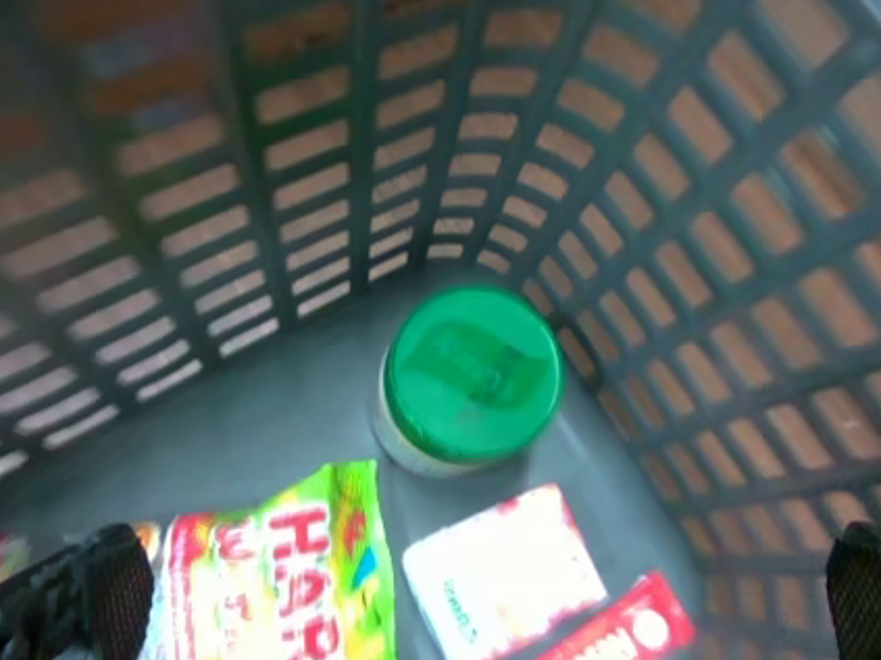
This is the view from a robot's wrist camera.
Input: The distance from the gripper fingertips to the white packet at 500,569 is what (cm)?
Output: ~20.8 centimetres.
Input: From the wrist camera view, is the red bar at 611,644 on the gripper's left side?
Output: No.
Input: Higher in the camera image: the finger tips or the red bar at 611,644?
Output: The finger tips.
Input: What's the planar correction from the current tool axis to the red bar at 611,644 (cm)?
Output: Right 5.1 centimetres, down 19.1 centimetres.
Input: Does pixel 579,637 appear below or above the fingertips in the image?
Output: Below.
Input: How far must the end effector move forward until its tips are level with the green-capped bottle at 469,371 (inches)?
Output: ~5.8 inches.
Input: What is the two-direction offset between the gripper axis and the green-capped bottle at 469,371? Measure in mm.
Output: Left 10 millimetres, down 56 millimetres.
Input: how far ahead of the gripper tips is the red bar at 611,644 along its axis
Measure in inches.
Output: ~5.4 inches.
